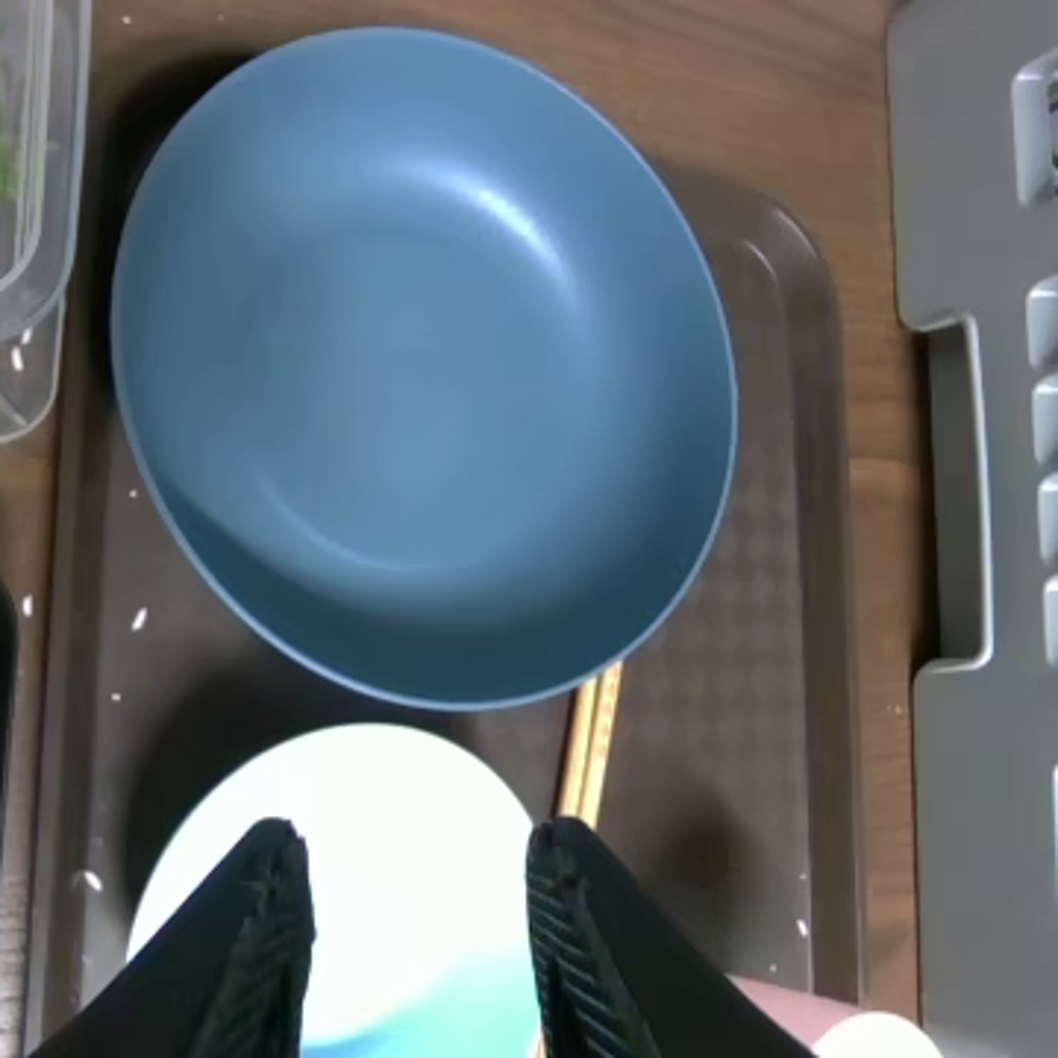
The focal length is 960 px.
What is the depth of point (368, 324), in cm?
31.6
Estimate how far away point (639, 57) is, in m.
0.386
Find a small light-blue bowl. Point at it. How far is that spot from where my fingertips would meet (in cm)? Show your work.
Where the fingertips would meet: pixel (400, 869), depth ~ 9.5 cm
Small light-blue bowl: pixel (424, 371), depth ~ 32.4 cm
Forward = object depth - fingertip depth = 32.4 - 9.5 = 22.9 cm
Right of the fingertips ~ 0.6 cm
Down from the fingertips ~ -8.8 cm
Straight-line distance = sqrt(forward**2 + right**2 + down**2) = sqrt(22.9**2 + 0.6**2 + (-8.8)**2) = 24.5 cm
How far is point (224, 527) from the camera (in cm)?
28.6
